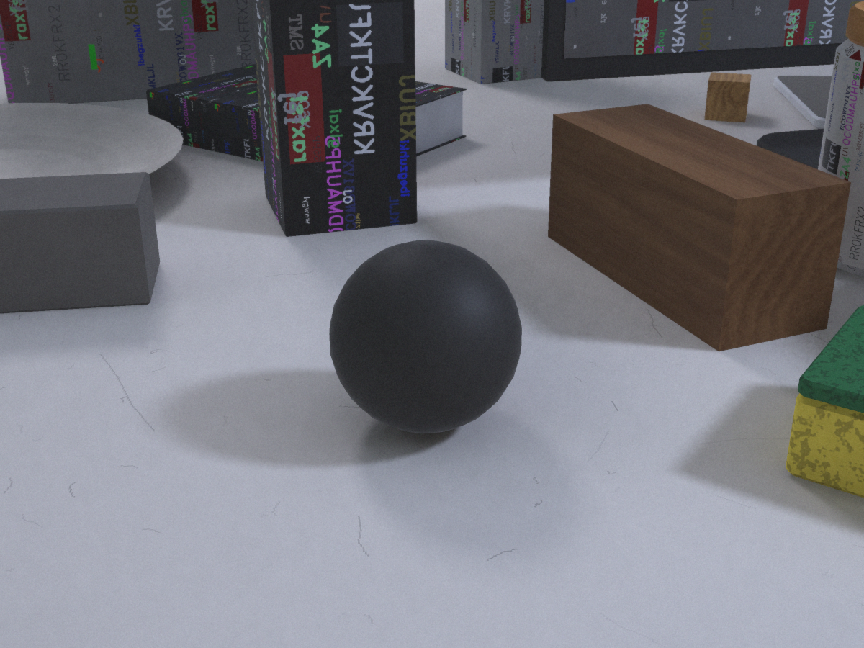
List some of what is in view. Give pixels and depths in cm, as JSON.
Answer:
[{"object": "cube", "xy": [727, 97], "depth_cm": 76.3}, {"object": "block", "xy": [698, 222], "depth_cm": 43.0}]

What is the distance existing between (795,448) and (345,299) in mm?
154

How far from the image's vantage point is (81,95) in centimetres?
83.3

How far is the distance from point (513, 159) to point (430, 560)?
0.418 metres

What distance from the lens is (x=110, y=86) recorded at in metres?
0.835

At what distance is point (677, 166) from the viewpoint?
444 mm

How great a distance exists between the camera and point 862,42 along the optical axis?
1.545ft

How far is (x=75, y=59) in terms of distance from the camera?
0.821 metres

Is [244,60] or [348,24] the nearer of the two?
[348,24]

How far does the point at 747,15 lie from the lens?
0.571 m

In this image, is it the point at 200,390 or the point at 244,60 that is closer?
the point at 200,390

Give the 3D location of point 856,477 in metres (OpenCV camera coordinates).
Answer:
(0.133, 0.048, 0.334)

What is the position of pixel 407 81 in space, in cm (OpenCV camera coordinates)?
(-1.2, -12.3, 54.1)

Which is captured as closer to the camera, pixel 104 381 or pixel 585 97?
pixel 104 381

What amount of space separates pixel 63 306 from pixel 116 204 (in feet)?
0.175

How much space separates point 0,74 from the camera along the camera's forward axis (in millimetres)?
936

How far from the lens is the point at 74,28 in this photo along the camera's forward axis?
81.1 centimetres

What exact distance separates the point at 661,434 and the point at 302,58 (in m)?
0.267
